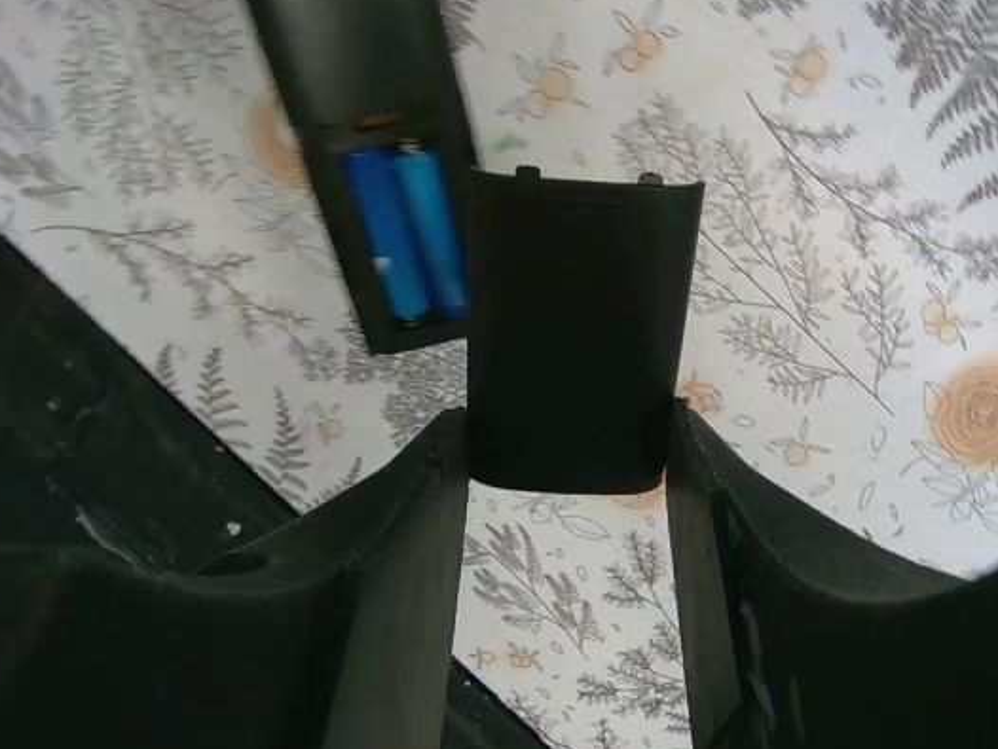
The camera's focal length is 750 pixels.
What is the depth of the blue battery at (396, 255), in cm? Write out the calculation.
Real size ≈ 4.3 cm
Opposite edges: (364, 151), (417, 321)
Apparent size = √((417 − 364)² + (321 − 151)²) = 178 px
Distance = focal length × real size ÷ apparent size = 750 × 4.3 ÷ 178 = 18.1 cm
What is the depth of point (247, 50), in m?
0.274
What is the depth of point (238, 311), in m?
0.294
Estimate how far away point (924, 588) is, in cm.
6.2
